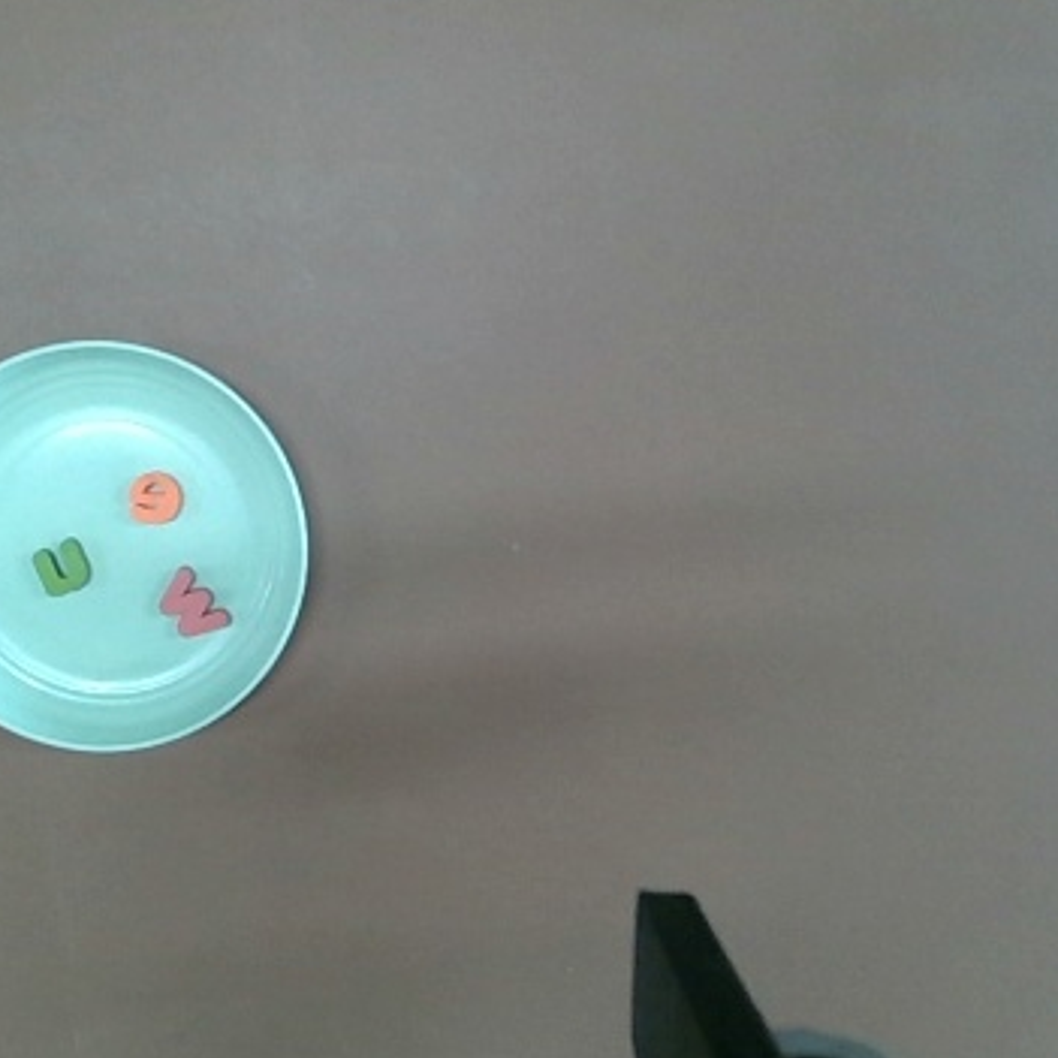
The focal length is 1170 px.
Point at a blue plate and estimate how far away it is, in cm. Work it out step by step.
Location: (100, 538)
Endpoints: (97, 342), (97, 749)
Size in pixels = 749 - 342 = 407 px
True size: about 19.7 cm
Distance from the camera = focal length * true size / size in pixels = 1170 * 19.7 / 407 = 56.6 cm
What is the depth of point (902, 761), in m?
0.60
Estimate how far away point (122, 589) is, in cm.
57.7
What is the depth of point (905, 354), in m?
0.58
